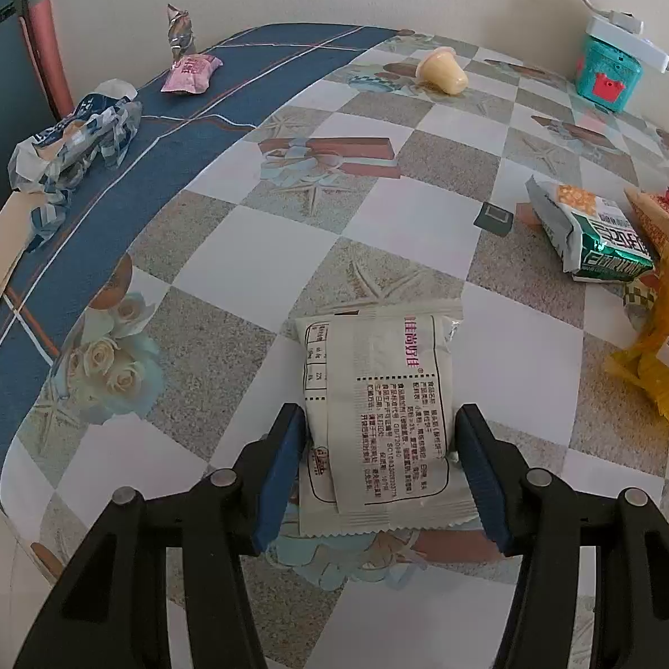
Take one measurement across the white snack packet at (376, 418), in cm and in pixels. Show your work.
True size ≈ 4.9 cm
Edges: (308, 423), (453, 413)
Apparent size = sqrt((453 - 308)^2 + (423 - 413)^2) = 145 px
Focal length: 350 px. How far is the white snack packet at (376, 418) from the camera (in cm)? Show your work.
Distance = focal length * true size / apparent size = 350 * 4.9 / 145 = 11.8 cm
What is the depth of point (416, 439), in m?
0.108
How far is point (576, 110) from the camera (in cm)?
29.3
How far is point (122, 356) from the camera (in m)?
0.133
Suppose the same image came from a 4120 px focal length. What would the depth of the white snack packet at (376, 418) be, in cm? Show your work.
Distance = focal length * true size / apparent size = 4120 * 4.9 / 145 = 139.2 cm
